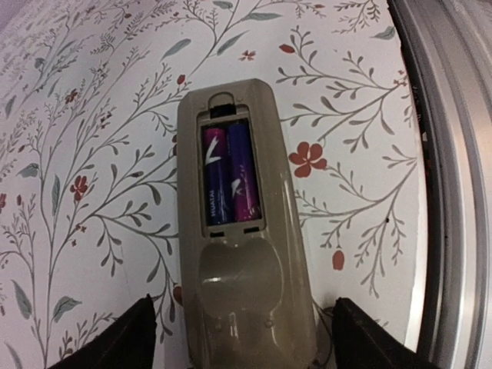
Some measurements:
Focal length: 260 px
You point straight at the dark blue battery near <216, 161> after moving 1.2 centimeters left and 4.9 centimeters up.
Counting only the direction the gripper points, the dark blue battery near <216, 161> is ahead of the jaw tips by 3.7 centimeters.
